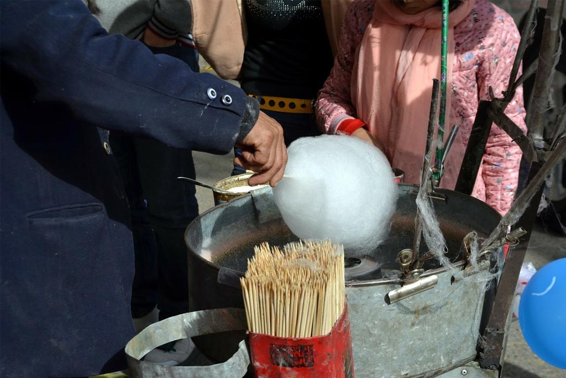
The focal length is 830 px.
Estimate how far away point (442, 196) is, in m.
1.554
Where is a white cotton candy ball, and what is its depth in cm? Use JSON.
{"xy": [337, 191], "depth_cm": 140.2}
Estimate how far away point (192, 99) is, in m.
1.186
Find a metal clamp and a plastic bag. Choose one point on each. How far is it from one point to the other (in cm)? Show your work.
Metal clamp: at (410, 289), depth ≈ 120.9 cm
Plastic bag: at (521, 285), depth ≈ 196.0 cm
Offset across the image ≈ 38.6 cm
Depth offset = 196.0 − 120.9 = 75.1 cm
Total distance = √(offset across the image² + depth offset²) = √(38.6² + 75.1²) = 84.4 cm
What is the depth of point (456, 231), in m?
1.554
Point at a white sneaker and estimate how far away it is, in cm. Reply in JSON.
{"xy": [171, 353], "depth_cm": 205.9}
